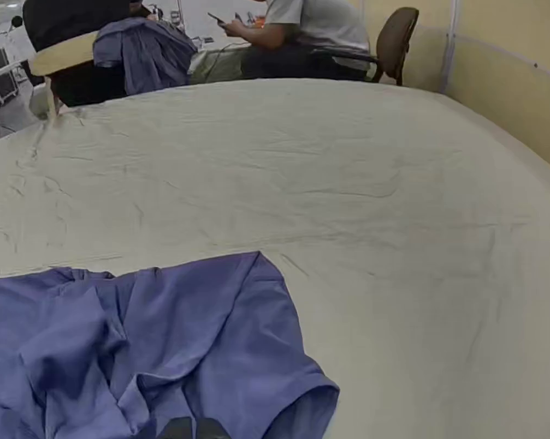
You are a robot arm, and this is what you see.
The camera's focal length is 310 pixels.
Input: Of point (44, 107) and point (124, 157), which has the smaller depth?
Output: Point (124, 157)
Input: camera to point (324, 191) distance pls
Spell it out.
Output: Thirty-nine centimetres
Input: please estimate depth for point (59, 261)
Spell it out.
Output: Twenty-eight centimetres
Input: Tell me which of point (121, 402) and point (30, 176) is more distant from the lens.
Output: Point (30, 176)
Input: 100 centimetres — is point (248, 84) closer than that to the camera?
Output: Yes
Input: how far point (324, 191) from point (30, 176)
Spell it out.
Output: Fifty-one centimetres
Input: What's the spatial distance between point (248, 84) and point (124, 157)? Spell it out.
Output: Fifty-one centimetres
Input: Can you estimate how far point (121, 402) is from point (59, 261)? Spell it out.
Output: Twenty centimetres
